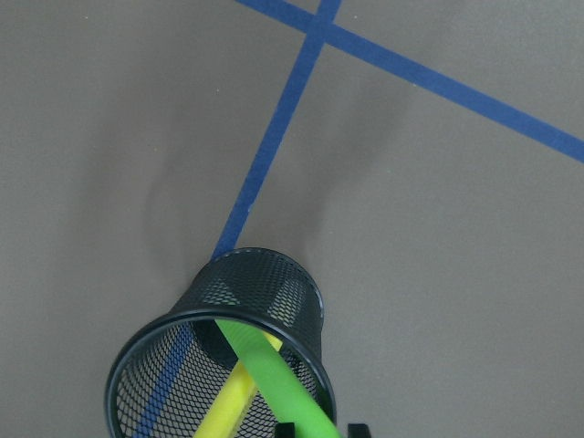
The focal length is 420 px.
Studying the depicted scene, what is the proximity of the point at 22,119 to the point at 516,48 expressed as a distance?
10.63 inches

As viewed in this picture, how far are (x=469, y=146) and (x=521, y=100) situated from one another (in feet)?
0.112

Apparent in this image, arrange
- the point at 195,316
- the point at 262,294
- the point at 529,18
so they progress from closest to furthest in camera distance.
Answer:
the point at 195,316 → the point at 262,294 → the point at 529,18

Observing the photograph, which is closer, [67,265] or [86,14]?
[86,14]

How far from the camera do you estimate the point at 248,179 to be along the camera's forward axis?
23.8cm

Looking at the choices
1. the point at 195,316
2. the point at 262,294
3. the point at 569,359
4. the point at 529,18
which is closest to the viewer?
the point at 195,316

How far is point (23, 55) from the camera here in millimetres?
231

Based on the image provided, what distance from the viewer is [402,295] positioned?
246 mm

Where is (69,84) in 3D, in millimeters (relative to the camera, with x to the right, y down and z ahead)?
(-123, -75, 233)

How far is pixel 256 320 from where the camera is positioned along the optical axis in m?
0.157

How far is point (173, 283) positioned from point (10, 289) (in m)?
0.104

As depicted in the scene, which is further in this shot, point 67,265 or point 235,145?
point 67,265

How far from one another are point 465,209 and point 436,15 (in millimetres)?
102

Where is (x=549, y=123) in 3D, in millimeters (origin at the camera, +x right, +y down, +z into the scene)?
(135, -51, 221)

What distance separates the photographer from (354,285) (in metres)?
0.246

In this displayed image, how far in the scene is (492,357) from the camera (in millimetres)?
250

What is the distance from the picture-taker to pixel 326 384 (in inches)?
6.15

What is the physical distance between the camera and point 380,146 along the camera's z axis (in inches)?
9.02

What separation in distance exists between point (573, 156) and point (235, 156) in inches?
7.12

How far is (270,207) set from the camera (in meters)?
0.240

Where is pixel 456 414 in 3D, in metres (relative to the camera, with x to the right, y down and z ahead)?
(0.101, 0.119, 0.260)

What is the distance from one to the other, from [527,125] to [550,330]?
11.9 cm

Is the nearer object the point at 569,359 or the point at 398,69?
the point at 398,69
